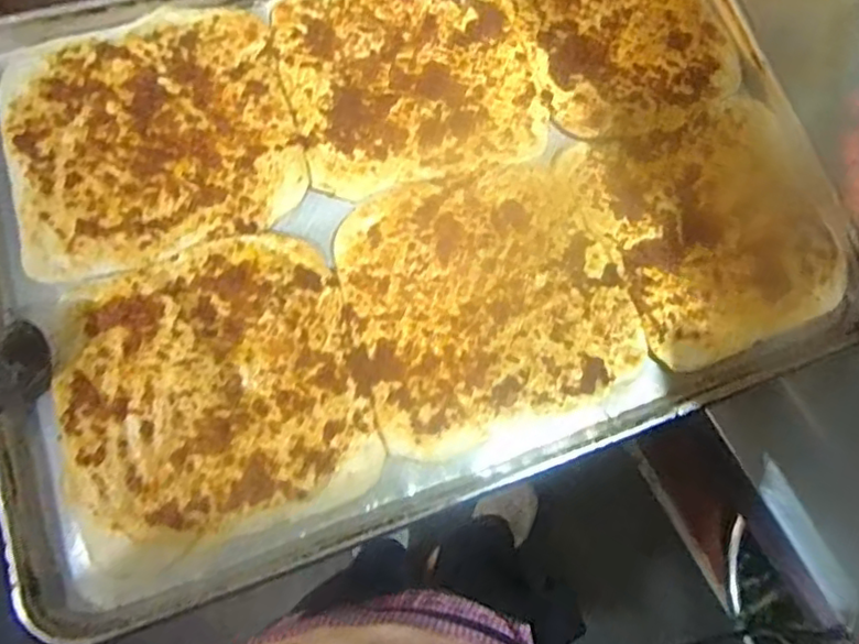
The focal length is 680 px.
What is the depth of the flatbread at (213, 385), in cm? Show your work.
Edges: (55, 411), (371, 411)
Real size ≈ 19.9 cm
Apparent size = 371 - 55 = 316 px
Depth = focal length * real size / apparent size = 680 * 19.9 / 316 = 42.8 cm
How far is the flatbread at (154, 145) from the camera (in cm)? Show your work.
Edges: (9, 180), (287, 101)
Real size ≈ 20.3 cm
Apparent size = sqrt((287 - 9)^2 + (180 - 101)^2) = 289 px
Depth = focal length * real size / apparent size = 680 * 20.3 / 289 = 47.8 cm
